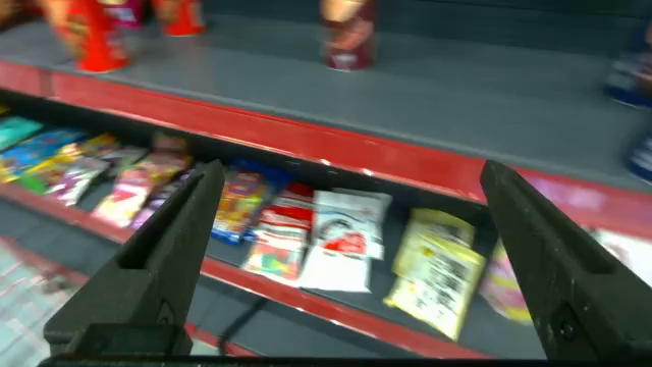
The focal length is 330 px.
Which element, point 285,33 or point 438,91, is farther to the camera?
point 285,33

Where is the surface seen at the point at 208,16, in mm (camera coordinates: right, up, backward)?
(-225, 323, -636)

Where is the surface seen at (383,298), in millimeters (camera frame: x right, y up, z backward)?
(113, -221, -660)

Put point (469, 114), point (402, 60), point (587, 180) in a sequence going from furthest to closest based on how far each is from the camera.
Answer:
point (402, 60) → point (469, 114) → point (587, 180)

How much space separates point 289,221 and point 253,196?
0.13 meters

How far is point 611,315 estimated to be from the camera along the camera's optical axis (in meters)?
0.07

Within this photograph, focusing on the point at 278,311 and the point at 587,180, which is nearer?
the point at 587,180

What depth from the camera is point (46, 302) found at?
3.852ft

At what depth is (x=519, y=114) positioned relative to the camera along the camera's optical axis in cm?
36.7

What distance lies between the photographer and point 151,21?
62.4 cm

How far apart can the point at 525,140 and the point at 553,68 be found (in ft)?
0.67

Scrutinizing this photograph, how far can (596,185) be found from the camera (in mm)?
287

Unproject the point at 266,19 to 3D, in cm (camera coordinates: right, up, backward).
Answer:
(-11.2, 31.0, -62.2)

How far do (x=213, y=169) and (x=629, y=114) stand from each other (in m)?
0.45

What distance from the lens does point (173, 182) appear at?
89.4 centimetres

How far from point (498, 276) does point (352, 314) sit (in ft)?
0.90

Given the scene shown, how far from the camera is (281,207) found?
30.80 inches

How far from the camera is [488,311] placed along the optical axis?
642 mm

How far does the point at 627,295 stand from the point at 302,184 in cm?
81.5

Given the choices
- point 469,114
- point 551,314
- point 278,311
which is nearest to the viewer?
point 551,314

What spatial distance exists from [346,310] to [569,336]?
2.011ft

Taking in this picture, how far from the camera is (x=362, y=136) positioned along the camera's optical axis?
13.51 inches

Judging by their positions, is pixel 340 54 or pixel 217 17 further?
pixel 217 17
